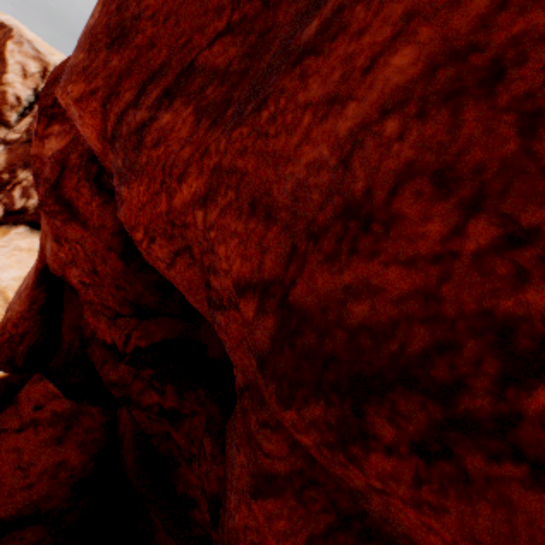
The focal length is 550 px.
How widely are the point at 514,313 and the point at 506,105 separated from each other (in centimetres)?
55

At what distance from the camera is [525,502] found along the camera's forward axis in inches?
60.7

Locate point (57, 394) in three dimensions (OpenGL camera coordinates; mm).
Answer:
(-7403, -4007, -19137)

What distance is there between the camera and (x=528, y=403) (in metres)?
1.50

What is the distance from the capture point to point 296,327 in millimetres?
2081

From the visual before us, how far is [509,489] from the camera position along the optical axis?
1.56 m

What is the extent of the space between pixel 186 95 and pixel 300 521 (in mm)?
2308

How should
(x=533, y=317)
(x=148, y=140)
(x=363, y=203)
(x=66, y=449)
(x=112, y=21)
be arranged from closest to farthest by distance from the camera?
(x=533, y=317) < (x=363, y=203) < (x=148, y=140) < (x=112, y=21) < (x=66, y=449)

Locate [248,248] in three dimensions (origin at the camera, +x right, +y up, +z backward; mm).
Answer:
(-116, 122, -2445)

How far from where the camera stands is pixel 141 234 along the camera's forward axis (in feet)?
11.5

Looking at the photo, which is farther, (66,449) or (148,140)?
(66,449)

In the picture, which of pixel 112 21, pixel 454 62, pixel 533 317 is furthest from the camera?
pixel 112 21

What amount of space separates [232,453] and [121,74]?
8.44ft

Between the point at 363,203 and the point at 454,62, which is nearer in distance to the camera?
the point at 454,62

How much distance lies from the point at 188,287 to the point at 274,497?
1.18m

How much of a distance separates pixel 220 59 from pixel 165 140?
568mm

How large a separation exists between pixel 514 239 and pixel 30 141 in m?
27.4

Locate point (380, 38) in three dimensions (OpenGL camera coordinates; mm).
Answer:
(370, 811, -1824)

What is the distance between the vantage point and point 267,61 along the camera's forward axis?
8.36 feet

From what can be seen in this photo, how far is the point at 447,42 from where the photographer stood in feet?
5.39

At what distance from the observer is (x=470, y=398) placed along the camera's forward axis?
1603 mm

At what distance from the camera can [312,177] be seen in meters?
2.03

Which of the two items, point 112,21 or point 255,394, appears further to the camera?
point 112,21
